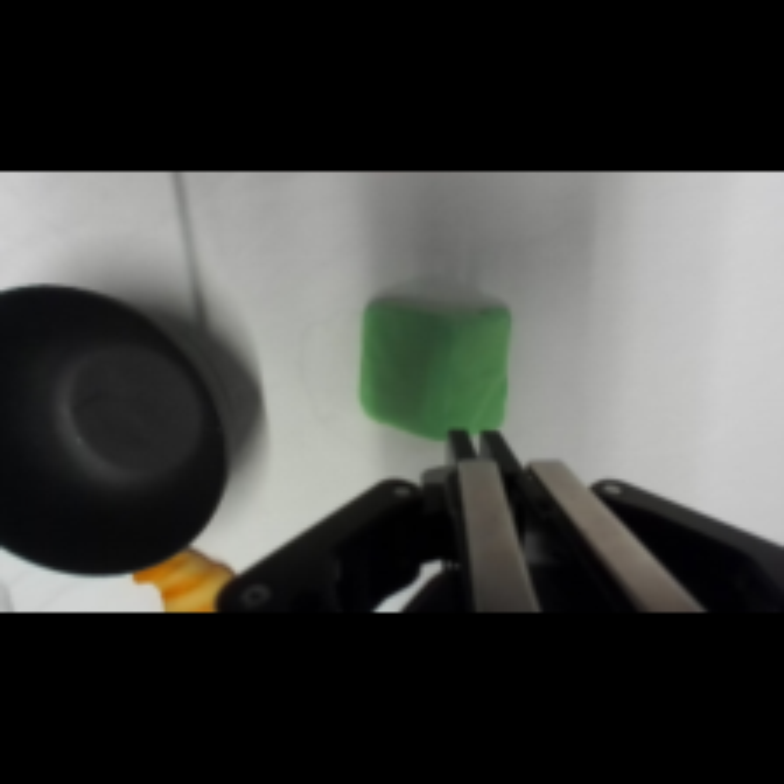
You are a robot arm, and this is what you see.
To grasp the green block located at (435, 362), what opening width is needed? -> ~91 mm.
